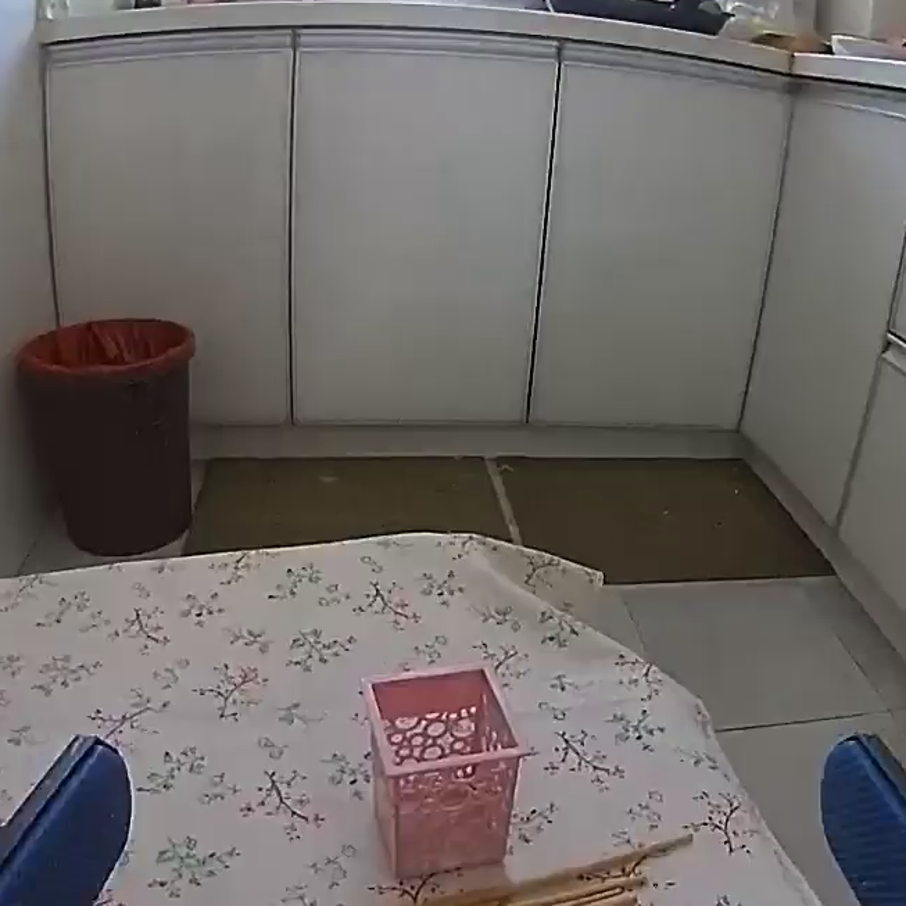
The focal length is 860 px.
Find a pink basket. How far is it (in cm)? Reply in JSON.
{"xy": [461, 806], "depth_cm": 43.8}
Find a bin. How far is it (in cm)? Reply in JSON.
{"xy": [106, 387], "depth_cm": 102.5}
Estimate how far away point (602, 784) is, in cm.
53.4
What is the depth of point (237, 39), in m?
1.07
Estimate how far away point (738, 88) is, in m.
1.20
